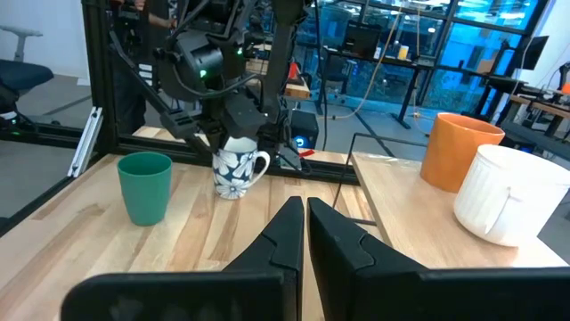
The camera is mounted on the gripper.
Compare the depth of the point at (90, 39) and the point at (501, 152); which is closer to the camera? -> point at (501, 152)
Estimate the camera's range to the point at (505, 29). I need it in inches. -> 163.9
If I'm looking through this camera, how far away is the point at (391, 171)? I need it in inches. -> 17.8
